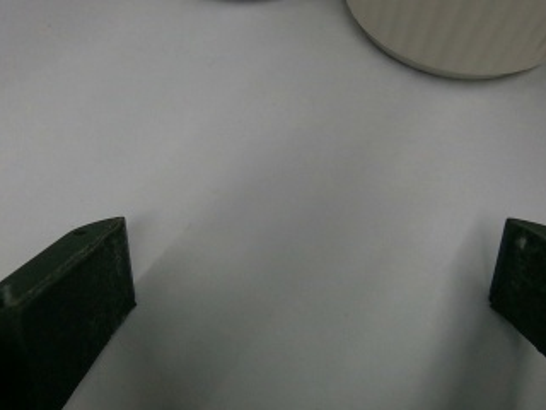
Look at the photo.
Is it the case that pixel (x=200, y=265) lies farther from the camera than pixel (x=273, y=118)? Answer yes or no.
No
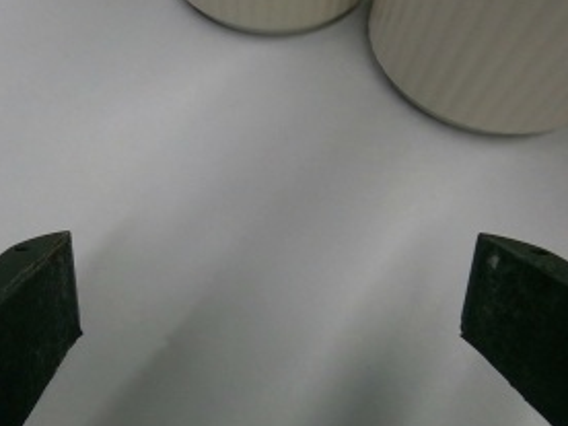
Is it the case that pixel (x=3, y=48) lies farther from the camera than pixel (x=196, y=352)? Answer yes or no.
Yes
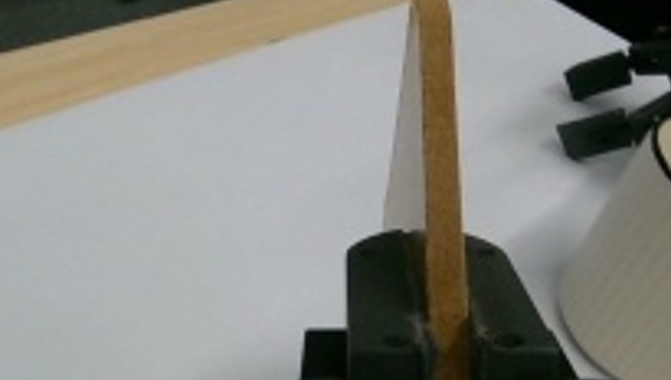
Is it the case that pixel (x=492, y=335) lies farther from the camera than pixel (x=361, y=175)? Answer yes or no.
No
